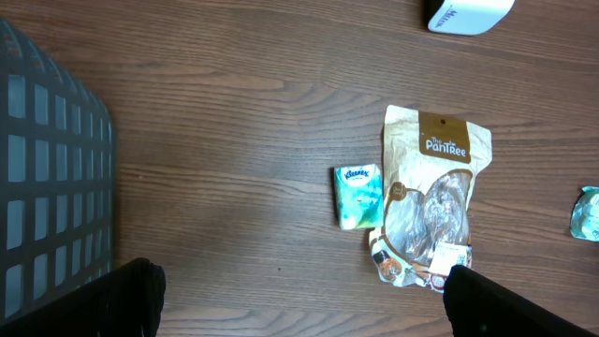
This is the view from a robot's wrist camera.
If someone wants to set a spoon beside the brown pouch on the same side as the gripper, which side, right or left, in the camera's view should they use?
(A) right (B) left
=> B
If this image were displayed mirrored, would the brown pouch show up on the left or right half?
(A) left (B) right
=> A
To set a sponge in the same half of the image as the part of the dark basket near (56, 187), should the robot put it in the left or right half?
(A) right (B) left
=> B
